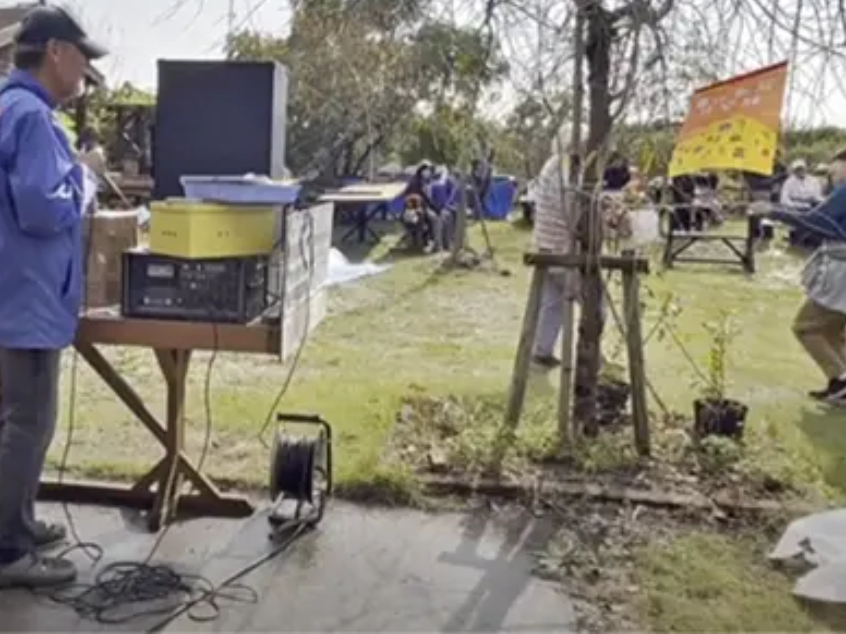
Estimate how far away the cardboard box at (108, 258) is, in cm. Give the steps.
Opposite edges: (113, 209), (111, 306)
Physical size ≈ 28.1 cm
Apparent size = sqrt((113 - 111)^2 + (306 - 209)^2) = 97 px
Focal length ≈ 990 px
Distance from the camera = focal length * physical size / apparent size = 990 * 28.1 / 97 = 286.8 cm
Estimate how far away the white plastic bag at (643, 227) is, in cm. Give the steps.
Opposite edges: (644, 206), (644, 246)
Physical size ≈ 16.9 cm
Apparent size = 246 - 206 = 40 px
Distance from the camera = focal length * physical size / apparent size = 990 * 16.9 / 40 = 418.3 cm
